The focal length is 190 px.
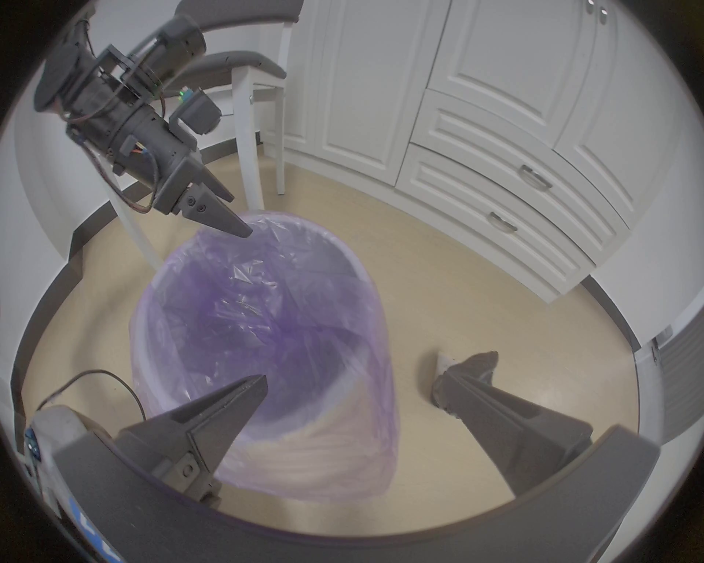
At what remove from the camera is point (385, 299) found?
1.529 feet

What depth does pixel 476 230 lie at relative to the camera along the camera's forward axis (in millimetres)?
595

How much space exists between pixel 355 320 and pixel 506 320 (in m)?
0.583

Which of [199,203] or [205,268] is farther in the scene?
[205,268]

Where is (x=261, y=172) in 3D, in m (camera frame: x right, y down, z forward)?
(-0.429, -0.516, 0.772)

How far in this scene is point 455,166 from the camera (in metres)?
0.499

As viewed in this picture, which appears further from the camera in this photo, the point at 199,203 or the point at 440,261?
the point at 440,261

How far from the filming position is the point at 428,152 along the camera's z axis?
51.6 centimetres

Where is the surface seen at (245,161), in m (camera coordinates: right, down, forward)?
(-0.174, -0.196, 0.252)

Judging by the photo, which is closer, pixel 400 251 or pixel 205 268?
pixel 205 268

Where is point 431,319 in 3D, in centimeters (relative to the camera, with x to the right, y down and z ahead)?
(19.8, 9.3, 45.1)

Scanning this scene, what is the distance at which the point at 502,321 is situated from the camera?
0.482 m

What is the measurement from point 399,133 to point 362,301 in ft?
2.084

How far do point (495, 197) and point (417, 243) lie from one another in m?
0.301

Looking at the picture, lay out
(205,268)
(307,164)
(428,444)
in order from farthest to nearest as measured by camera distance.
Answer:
(307,164) → (428,444) → (205,268)

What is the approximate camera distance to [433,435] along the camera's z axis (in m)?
0.290

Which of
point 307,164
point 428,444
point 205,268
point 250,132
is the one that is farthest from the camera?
point 307,164

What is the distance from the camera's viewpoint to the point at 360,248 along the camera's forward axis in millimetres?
559

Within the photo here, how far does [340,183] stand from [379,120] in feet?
1.069

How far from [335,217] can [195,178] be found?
0.543 m

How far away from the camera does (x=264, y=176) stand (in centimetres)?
75.6

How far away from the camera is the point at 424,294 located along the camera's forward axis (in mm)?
494

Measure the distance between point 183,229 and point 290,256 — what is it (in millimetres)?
578
